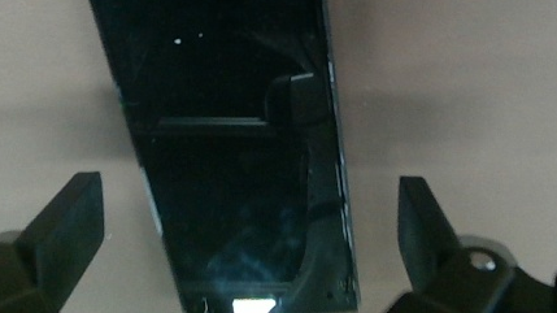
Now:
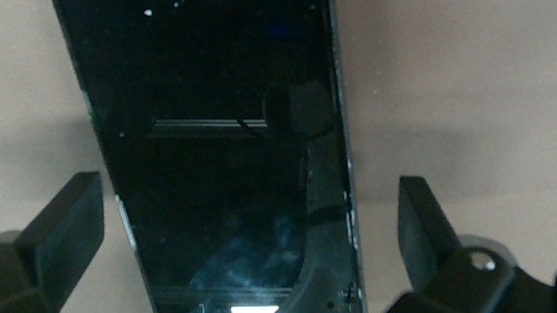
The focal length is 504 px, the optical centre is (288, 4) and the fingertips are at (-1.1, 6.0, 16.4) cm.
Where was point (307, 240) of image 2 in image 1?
[308, 230]
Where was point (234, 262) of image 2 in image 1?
[246, 247]
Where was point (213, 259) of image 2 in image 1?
[228, 244]
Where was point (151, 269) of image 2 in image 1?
[175, 254]
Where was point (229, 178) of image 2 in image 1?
[241, 175]
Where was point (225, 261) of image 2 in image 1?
[239, 246]
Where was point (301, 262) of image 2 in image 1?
[304, 249]
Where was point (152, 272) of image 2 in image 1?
[176, 256]
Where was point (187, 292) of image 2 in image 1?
[205, 280]
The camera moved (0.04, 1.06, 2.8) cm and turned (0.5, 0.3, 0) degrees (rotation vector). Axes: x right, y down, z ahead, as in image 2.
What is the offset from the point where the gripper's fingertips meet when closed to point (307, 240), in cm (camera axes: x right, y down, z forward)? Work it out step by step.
Same point in image 1: (308, 230)
Lens distortion: small
Without the rotation = (308, 230) rotated by (-0.5, -0.3, 0) degrees = (305, 235)
Parallax in y = 235 - 240 = -5 px, too small to triangulate
Depth ≈ 15.7 cm
Right of the camera = (x - centre x) · depth / focal length = (307 - 288) · 15.7 / 504 = 0.6 cm
Down from the camera = (y - centre y) · depth / focal length = (240 - 4) · 15.7 / 504 = 7.4 cm
From the fingertips = (right, down, depth) - fingertips = (0.6, 7.4, 15.7) - (-1.1, 6.0, 16.4) = (1.7, 1.4, -0.7) cm
Between the fingers? maybe
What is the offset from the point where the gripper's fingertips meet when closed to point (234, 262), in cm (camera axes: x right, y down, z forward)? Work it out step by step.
Same point in image 1: (246, 247)
Lens distortion: small
Without the rotation = (246, 247) rotated by (-0.5, -0.3, 0) degrees = (243, 253)
Parallax in x = 243 - 234 = 9 px, too small to triangulate
Depth ≈ 16.1 cm
Right of the camera = (x - centre x) · depth / focal length = (234 - 288) · 16.1 / 504 = -1.7 cm
Down from the camera = (y - centre y) · depth / focal length = (262 - 4) · 16.1 / 504 = 8.2 cm
From the fingertips = (right, down, depth) - fingertips = (-1.7, 8.2, 16.1) - (-1.1, 6.0, 16.4) = (-0.6, 2.2, -0.3) cm
Between the fingers? no
